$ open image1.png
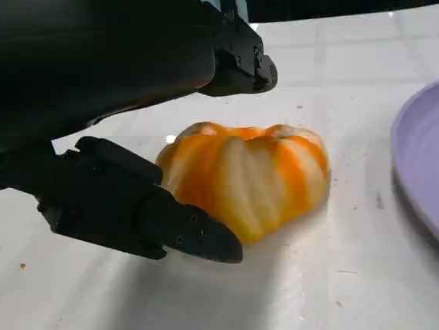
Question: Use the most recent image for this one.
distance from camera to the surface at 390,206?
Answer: 17.5 cm

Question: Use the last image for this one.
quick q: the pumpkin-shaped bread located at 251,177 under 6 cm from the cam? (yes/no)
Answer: no

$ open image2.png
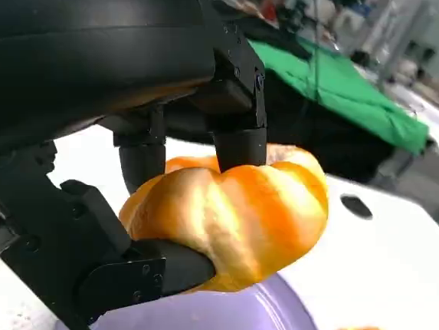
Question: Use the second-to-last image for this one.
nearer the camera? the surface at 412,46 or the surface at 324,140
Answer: the surface at 324,140

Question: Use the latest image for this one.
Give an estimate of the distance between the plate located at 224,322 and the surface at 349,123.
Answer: 64.2 cm

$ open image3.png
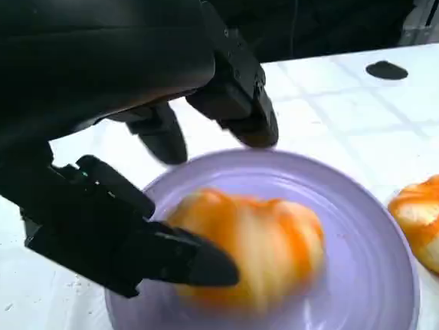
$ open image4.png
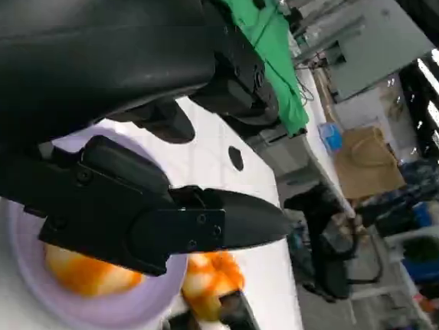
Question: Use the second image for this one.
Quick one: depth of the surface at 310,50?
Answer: 101.9 cm

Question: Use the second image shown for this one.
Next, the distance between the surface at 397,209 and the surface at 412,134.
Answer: 28.6 cm

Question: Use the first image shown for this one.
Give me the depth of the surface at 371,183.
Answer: 19.0 cm

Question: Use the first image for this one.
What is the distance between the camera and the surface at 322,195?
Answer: 18.9 cm

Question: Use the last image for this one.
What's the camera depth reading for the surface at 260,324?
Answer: 48.3 cm

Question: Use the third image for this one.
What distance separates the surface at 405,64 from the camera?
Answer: 47.8 cm

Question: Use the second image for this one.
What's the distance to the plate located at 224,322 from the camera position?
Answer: 25.3 cm

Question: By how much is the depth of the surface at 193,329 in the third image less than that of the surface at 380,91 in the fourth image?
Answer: 386.8 cm

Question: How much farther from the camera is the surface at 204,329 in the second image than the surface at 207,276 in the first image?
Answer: 7.9 cm

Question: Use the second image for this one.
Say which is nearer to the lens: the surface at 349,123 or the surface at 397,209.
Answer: the surface at 397,209

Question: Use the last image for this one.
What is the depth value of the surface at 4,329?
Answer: 21.1 cm

